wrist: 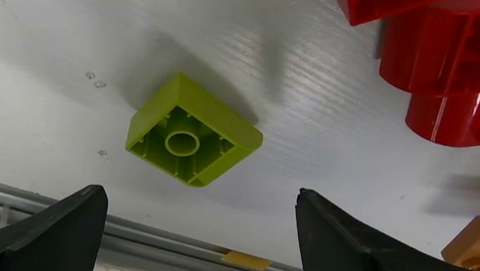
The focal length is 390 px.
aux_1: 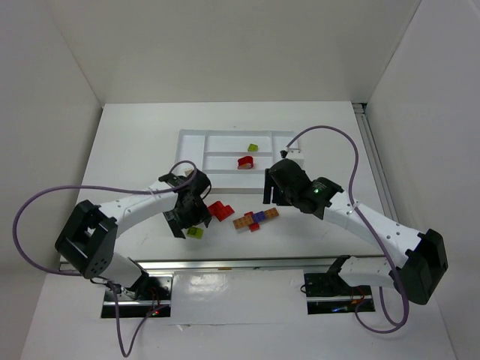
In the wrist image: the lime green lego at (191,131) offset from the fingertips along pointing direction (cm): 1.7
